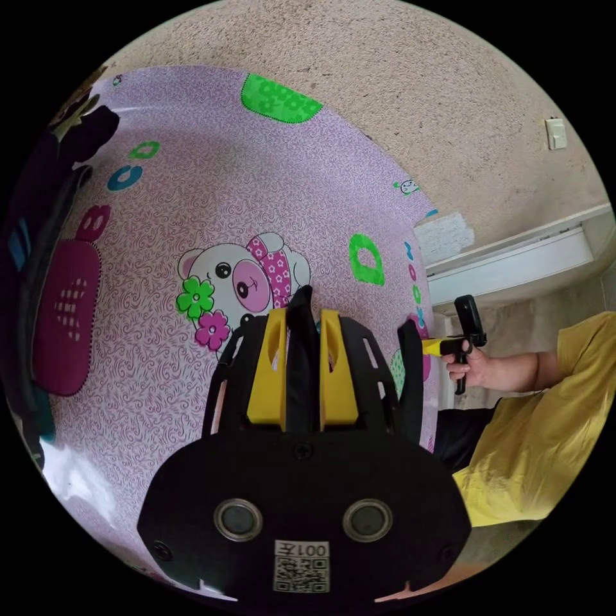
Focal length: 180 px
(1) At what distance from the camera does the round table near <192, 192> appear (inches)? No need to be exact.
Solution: 5 in or so.
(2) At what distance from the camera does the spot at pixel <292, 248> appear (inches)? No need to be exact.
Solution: 7 in or so.
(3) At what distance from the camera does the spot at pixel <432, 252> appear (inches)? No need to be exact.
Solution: 21 in or so.
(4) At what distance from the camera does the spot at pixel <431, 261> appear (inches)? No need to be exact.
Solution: 23 in or so.
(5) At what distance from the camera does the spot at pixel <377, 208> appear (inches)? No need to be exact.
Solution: 12 in or so.
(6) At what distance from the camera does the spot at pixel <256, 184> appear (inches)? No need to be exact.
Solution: 6 in or so.
